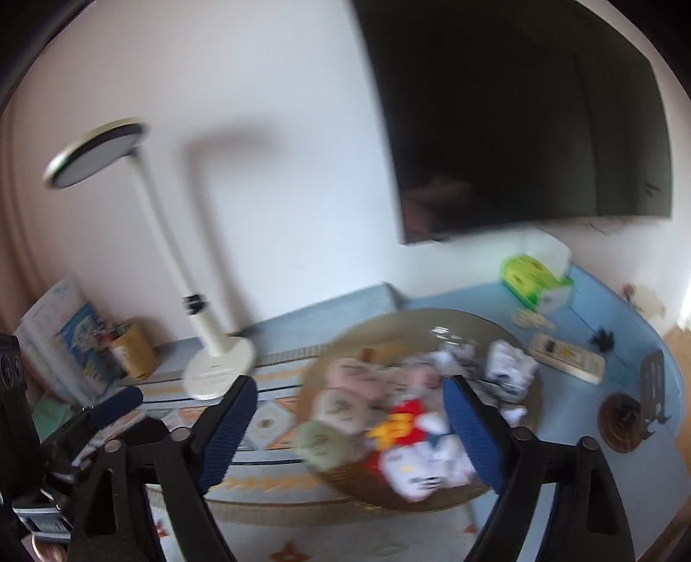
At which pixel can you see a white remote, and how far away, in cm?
(566, 356), 29.1 cm

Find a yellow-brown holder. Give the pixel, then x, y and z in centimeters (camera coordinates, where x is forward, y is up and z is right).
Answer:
(131, 346), at (44.0, -8.8, -47.9)

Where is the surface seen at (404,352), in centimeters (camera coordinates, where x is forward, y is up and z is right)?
(36.9, -6.6, 7.9)

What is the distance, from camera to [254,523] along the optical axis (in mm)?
216

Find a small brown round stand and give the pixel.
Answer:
[622,415]

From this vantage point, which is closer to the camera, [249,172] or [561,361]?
[561,361]

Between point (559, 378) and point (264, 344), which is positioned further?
point (264, 344)

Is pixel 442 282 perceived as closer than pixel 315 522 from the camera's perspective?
No

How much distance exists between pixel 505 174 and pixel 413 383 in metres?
0.32

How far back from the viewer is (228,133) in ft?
1.10

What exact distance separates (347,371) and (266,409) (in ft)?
0.63

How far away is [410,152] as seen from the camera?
0.29 meters

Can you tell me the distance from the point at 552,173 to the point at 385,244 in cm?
32.8

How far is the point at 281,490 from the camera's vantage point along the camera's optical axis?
0.833ft

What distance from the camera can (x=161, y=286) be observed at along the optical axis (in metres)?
0.47

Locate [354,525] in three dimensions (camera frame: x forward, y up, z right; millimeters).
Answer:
(206, -227, 7)

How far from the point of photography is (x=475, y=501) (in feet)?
0.64

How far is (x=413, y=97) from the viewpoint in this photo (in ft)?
0.83

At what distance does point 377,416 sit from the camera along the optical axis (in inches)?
9.39

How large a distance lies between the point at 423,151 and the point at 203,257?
1.371 ft
